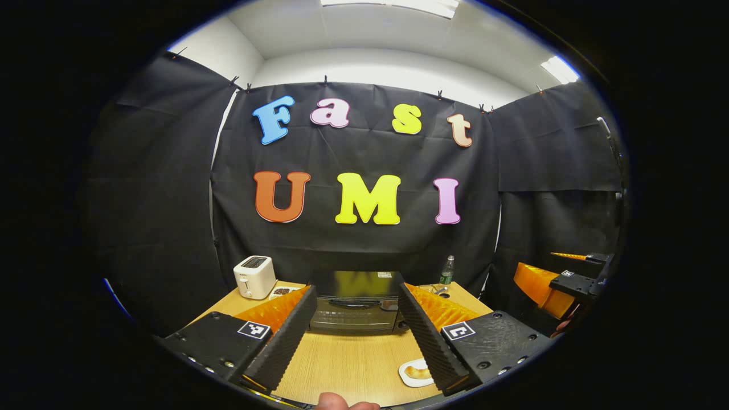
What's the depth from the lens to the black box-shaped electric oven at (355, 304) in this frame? 393 millimetres
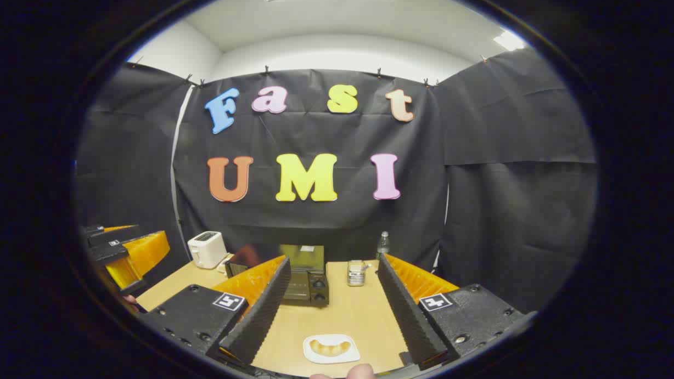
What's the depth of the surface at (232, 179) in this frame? 881 millimetres
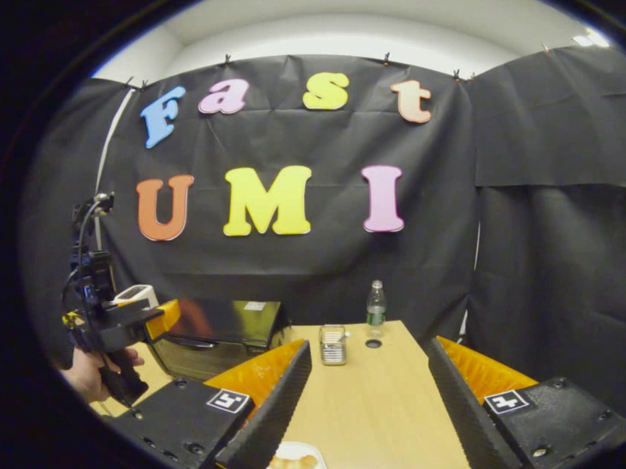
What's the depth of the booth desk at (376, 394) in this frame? 424 millimetres
